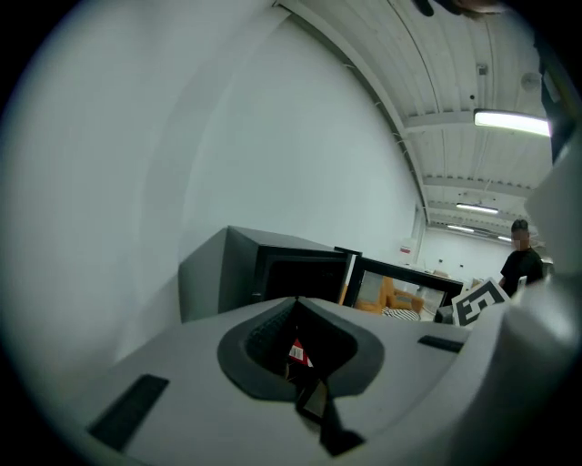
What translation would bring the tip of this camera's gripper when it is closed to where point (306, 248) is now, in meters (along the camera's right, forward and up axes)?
(0.022, 0.263, 0.007)

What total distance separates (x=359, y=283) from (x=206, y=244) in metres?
0.624

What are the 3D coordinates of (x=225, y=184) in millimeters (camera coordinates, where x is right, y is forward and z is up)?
(-287, 523, 196)

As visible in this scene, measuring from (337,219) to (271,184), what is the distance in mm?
560

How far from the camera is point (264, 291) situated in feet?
0.974

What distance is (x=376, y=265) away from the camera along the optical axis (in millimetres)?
434

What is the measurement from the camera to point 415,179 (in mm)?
2318

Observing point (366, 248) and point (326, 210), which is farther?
point (366, 248)

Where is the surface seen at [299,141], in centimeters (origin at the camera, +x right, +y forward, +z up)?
(2.6, 69.4, 50.5)

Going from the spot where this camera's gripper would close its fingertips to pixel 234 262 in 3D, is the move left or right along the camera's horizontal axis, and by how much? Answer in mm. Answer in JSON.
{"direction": "left", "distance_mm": 203}

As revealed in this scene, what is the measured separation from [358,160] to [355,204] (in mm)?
386

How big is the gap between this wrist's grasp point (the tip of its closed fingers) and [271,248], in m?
0.198

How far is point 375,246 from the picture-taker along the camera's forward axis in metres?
1.445

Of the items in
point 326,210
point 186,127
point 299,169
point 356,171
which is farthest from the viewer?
point 356,171

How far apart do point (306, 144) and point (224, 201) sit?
1.831ft

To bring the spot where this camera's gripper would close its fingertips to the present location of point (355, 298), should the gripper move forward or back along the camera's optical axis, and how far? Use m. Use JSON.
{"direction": "forward", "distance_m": 0.356}

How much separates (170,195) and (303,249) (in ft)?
1.570

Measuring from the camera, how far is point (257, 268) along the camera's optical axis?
28.5 cm

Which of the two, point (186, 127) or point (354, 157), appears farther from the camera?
point (354, 157)

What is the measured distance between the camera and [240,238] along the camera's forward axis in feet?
1.273

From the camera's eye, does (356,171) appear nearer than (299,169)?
No

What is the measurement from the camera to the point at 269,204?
0.656 m

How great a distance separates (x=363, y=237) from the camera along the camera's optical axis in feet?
4.081

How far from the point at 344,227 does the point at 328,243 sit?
20.3cm

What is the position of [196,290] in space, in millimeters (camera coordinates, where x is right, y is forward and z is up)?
(-434, 506, -265)

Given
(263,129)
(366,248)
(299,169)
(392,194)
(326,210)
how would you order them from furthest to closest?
(392,194), (366,248), (326,210), (299,169), (263,129)

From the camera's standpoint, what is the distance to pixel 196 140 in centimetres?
39.0
